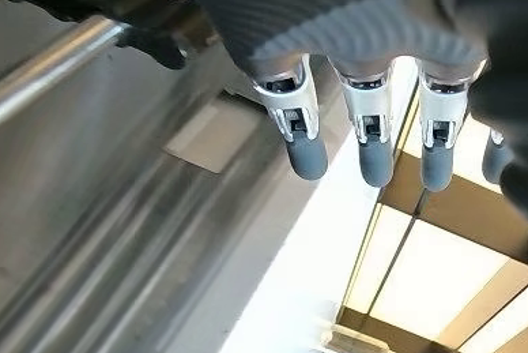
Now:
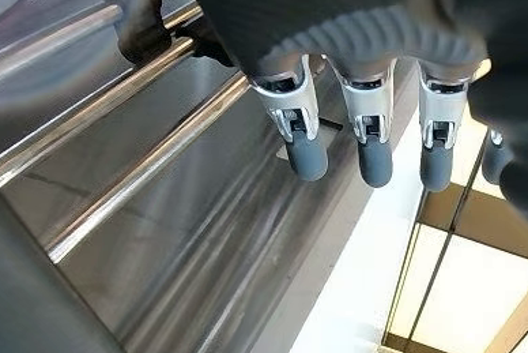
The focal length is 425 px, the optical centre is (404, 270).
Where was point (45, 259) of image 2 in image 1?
out of view
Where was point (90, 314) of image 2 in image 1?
out of view
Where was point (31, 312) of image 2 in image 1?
out of view
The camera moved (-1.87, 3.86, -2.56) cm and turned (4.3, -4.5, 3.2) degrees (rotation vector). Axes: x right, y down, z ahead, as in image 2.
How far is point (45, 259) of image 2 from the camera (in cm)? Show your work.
Same point in image 1: out of view, so can't triangulate
Depth by eye ~ 10.7 cm
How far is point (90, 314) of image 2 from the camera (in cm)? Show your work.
Same point in image 1: out of view, so can't triangulate
Depth by eye ~ 11.4 cm
